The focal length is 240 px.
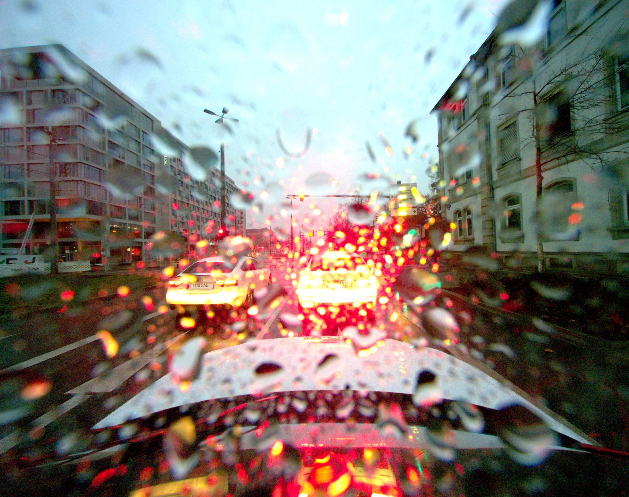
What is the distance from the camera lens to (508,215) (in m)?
12.4

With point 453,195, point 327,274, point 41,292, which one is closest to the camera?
point 327,274

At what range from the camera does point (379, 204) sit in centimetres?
1654

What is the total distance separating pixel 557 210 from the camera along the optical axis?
9996mm

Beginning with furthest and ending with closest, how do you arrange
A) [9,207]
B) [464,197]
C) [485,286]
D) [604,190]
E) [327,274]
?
1. [9,207]
2. [464,197]
3. [604,190]
4. [485,286]
5. [327,274]

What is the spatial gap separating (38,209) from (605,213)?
66.2 meters

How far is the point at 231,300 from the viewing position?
523 centimetres

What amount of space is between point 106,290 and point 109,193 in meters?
49.3

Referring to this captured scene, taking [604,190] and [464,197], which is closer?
[604,190]

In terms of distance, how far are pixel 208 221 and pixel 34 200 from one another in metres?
40.9

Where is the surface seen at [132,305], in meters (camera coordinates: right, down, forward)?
(-5.33, 1.65, 6.73)

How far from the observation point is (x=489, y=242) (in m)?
13.3

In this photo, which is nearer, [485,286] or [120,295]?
[485,286]

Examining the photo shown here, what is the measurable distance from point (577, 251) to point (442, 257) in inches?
269

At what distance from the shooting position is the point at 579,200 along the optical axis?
8.77m

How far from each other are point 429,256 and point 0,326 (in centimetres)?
1887

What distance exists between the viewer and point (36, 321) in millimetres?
5614

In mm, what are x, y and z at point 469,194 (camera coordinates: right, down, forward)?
(9560, -3333, 14953)

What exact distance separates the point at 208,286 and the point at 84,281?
1466 cm

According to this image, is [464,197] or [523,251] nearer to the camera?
[523,251]

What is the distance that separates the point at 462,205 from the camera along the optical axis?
15.8 meters

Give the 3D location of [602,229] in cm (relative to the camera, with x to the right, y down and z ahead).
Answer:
(977, -58, 812)

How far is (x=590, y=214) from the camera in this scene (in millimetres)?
8415
